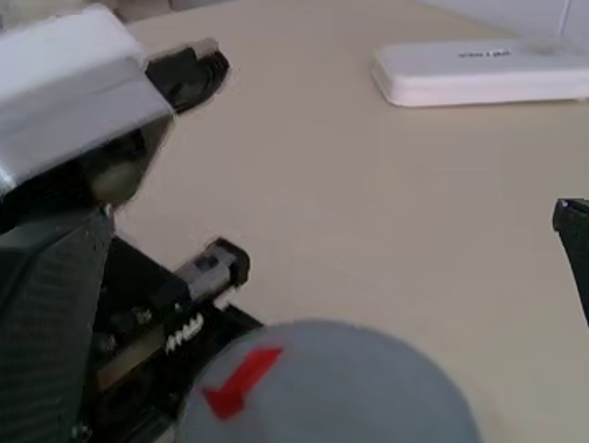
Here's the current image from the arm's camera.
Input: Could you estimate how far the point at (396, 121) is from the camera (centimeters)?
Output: Estimated at 52.0 centimeters.
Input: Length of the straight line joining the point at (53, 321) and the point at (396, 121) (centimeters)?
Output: ~46.5 centimeters
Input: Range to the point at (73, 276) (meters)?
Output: About 0.086 meters.
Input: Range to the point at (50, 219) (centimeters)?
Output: Maybe 10.1 centimeters.
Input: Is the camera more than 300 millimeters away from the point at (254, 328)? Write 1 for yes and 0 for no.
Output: 0
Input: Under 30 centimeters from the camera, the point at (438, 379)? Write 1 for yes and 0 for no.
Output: 1
